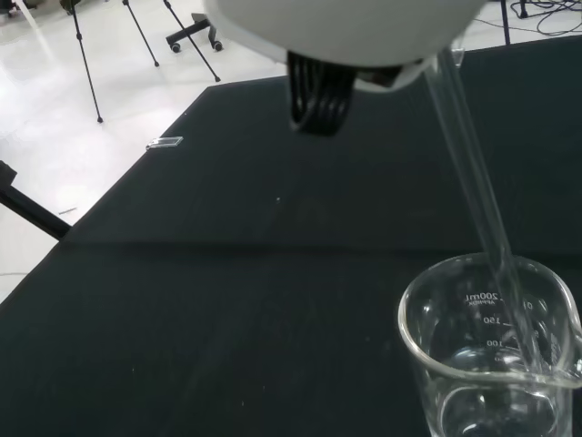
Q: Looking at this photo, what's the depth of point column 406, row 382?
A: 32.2 cm.
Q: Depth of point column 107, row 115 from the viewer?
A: 294.5 cm.
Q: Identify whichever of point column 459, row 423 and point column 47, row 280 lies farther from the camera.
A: Point column 47, row 280.
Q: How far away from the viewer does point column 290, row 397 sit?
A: 33.7 cm.
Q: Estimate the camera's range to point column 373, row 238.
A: 43.0 cm.
